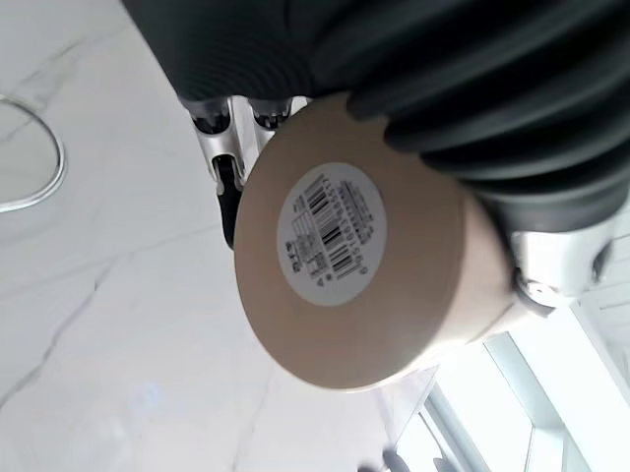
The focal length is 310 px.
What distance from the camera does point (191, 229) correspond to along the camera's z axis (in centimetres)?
70.8

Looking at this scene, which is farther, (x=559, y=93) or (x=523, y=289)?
(x=523, y=289)

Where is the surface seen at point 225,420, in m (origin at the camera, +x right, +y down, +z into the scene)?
(-0.190, 0.337, 0.620)

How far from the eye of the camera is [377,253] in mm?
74

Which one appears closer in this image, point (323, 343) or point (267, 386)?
point (323, 343)

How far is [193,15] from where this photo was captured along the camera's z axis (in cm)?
5.7

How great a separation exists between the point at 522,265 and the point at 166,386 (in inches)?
26.14

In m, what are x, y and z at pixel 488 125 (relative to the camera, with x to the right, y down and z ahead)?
(0.028, -0.021, 0.050)

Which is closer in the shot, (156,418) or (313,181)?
(313,181)

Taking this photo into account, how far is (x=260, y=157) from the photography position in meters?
0.100

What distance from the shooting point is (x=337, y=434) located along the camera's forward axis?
28.45 inches

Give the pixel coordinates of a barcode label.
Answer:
[333, 231]

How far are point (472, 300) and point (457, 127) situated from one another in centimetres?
3.7

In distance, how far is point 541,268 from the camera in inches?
2.84

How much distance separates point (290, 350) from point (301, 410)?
2.252 feet

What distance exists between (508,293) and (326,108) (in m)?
0.068

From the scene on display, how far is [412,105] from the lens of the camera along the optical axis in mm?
55

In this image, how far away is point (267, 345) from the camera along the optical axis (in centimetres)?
10.0
